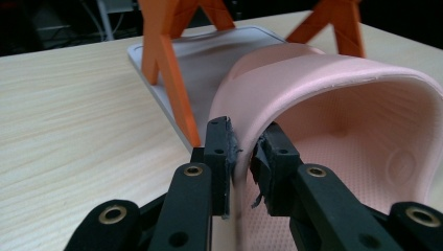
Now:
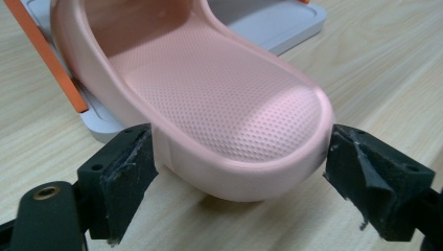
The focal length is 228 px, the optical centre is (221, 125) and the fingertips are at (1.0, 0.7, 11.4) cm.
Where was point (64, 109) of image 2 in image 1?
[172, 141]
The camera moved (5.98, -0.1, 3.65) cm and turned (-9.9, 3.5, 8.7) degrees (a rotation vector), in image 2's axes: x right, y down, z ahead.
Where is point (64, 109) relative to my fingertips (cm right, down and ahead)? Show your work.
Match in image 1: (172, 141)
Lens distortion: small
Corrected for the turn = (172, 141) rotated by (9.9, -3.5, -8.7) degrees = (157, 110)
Parallax in x = 157 - 64 = 93 px
Pixels from centre = 157 - 221 = -64 px
Depth = (focal length * move right - pixels from centre * move ahead) / parallax = (228 * 5.98 - (-64) * 3.65) / 93 = (1363.44 - (-233.6)) / 93 = 1597.04 / 93 = 17.2 cm
Right of the camera = (x - centre x) * depth / focal length = (64 - 221) * 17.2 / 228 = -11.8 cm
Down from the camera = (y - centre y) * depth / focal length = (109 - 125) * 17.2 / 228 = -1.2 cm
Offset = (right, down, depth) - fingertips = (-11.8, -1.2, 17.2) - (1.0, 0.7, 11.4) = (-12.8, -1.9, 5.8) cm
Would closing now pinch that exact spot? no
